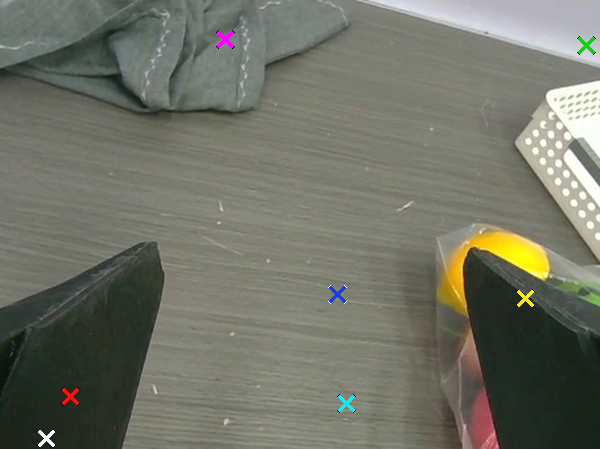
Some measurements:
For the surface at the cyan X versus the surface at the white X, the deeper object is the surface at the cyan X.
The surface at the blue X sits 45 centimeters from the camera.
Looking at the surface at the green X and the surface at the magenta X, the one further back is the surface at the green X.
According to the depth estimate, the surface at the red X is 10 centimeters from the camera.
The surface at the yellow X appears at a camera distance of 10 centimeters.
